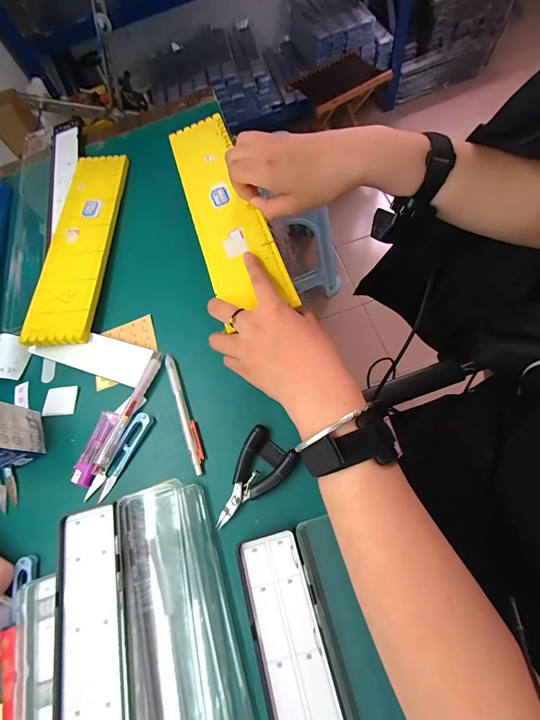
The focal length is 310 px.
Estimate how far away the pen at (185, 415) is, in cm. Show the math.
Edge pixels: (167, 353), (200, 475)
True size across the view: about 13.7 cm
Size in the image = sqrt((200 - 167)^2 + (475 - 353)^2) = 126 px
Depth = focal length * true size / size in the image = 310 * 13.7 / 126 = 33.7 cm
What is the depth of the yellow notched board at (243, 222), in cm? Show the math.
Edge pixels: (211, 115), (294, 308)
True size across the view: about 25.9 cm
Size in the image = sqrt((294 - 211)^2 + (308 - 115)^2) = 210 px
Depth = focal length * true size / size in the image = 310 * 25.9 / 210 = 38.2 cm
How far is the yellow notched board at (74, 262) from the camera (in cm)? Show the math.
Edge pixels: (108, 155), (51, 345)
True size across the view: about 28.4 cm
Size in the image = sqrt((108 - 51)^2 + (345 - 155)^2) = 198 px
Depth = focal length * true size / size in the image = 310 * 28.4 / 198 = 44.5 cm
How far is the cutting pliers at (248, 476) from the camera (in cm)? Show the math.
Edge pixels: (280, 448), (216, 529)
True size across the view: about 9.9 cm
Size in the image = sqrt((280 - 216)^2 + (529 - 448)^2) = 103 px
Depth = focal length * true size / size in the image = 310 * 9.9 / 103 = 29.8 cm
